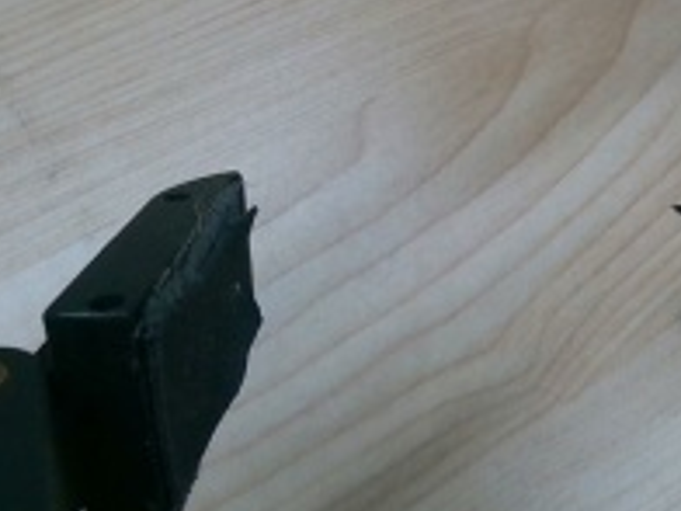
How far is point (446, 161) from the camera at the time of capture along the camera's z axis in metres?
0.180

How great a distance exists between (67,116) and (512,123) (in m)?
0.105

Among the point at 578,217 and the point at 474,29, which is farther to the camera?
the point at 474,29

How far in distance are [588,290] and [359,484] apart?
6.7cm

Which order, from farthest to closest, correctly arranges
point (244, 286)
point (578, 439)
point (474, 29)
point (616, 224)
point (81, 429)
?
point (474, 29) → point (616, 224) → point (578, 439) → point (244, 286) → point (81, 429)

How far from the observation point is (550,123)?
0.185 metres

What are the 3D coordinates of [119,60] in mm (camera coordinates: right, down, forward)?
(-52, -47, 188)

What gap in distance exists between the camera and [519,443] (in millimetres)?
152

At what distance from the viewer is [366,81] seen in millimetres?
189

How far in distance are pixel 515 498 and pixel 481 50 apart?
4.42 inches

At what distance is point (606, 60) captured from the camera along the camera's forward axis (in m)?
0.194

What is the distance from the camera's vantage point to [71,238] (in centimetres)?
16.9

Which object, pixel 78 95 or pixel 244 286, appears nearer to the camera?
pixel 244 286

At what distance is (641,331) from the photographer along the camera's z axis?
0.163 metres

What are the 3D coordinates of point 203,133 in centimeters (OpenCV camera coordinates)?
(-3.1, -2.8, 18.1)

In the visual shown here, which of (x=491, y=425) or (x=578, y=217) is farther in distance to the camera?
(x=578, y=217)

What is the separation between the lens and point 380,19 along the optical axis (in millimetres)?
197

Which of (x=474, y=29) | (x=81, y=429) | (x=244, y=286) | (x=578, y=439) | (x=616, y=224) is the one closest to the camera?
(x=81, y=429)

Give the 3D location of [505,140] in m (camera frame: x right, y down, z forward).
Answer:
(0.041, -0.028, 0.182)

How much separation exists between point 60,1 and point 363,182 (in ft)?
0.293

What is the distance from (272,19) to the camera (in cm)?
19.6

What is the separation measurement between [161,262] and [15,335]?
0.090 m

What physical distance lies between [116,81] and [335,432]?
9.8 centimetres
